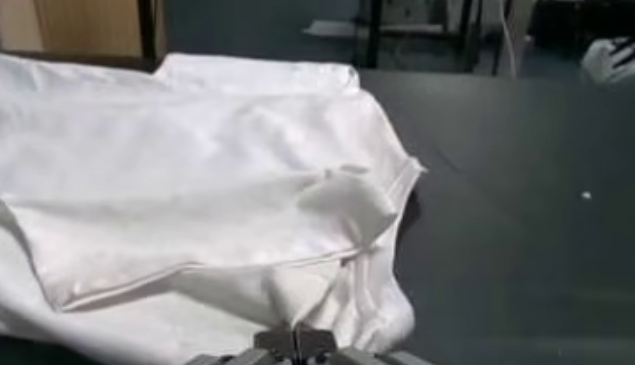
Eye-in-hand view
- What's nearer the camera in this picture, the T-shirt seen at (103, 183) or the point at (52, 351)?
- It's the point at (52, 351).
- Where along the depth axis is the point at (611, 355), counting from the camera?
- Somewhere near 11 inches.
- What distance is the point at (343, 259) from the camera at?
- Looks like 11 inches.
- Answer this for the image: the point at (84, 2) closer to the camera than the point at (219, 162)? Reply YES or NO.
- NO.
